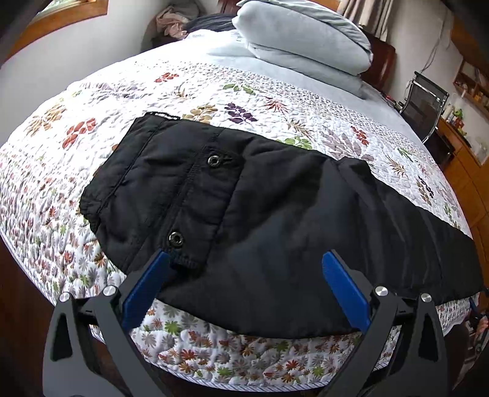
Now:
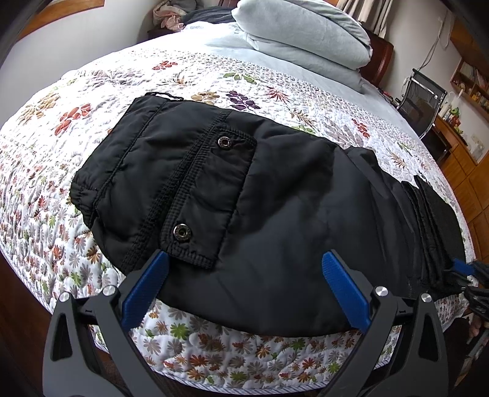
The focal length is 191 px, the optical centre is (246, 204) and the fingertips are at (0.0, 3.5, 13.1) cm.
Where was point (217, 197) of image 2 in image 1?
[206, 210]
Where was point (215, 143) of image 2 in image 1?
[205, 163]
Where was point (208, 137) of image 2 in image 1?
[199, 157]
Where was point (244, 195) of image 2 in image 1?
[231, 209]
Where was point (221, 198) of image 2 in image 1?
[209, 212]
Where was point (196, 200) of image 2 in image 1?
[188, 213]
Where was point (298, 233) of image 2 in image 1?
[278, 245]
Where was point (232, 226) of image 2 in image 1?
[219, 237]
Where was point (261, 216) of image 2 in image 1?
[246, 228]
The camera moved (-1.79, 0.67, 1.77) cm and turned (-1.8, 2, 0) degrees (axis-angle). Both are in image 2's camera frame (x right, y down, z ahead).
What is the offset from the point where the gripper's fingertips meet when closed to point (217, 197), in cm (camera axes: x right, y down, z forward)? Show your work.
Same point in image 1: (206, 210)
Lens distortion: small
With the camera's turn undone = (206, 210) rotated by (1.8, -2, 0) degrees = (199, 204)
Shift in x = 199 - 217 = -18 px
Pixels from centre = 199 - 246 = -47 px
Depth = (focal length · move right - pixels from centre · move ahead) / shift = (191 · (-1.79) - (-47) · 1.77) / (-18) = (-341.89 - (-83.19)) / (-18) = -258.7 / (-18) = 14.4 cm
Right of the camera = (x - centre x) · depth / focal length = (217 - 246) · 14.4 / 191 = -2.2 cm
Down from the camera = (y - centre y) · depth / focal length = (197 - 204) · 14.4 / 191 = -0.5 cm
Offset = (right, down, depth) - fingertips = (-2.2, -0.5, 14.4) - (0.0, 3.5, 13.1) = (-2.2, -4.0, 1.3) cm
Between the fingers? no
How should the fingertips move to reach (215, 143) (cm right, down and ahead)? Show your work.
Same point in image 1: (205, 163)
Lens distortion: small
With the camera's turn undone = (205, 163) rotated by (1.8, -2, 0) degrees = (198, 156)
Shift in x = 198 - 215 = -17 px
Pixels from centre = 198 - 246 = -48 px
Depth = (focal length · move right - pixels from centre · move ahead) / shift = (191 · (-1.79) - (-48) · 1.77) / (-17) = (-341.89 - (-84.96)) / (-17) = -256.93 / (-17) = 15.1 cm
Right of the camera ≈ -2.5 cm
Down from the camera ≈ -5.0 cm
Offset = (right, down, depth) - fingertips = (-2.5, -5.0, 15.1) - (0.0, 3.5, 13.1) = (-2.5, -8.5, 2.0) cm
Between the fingers? no
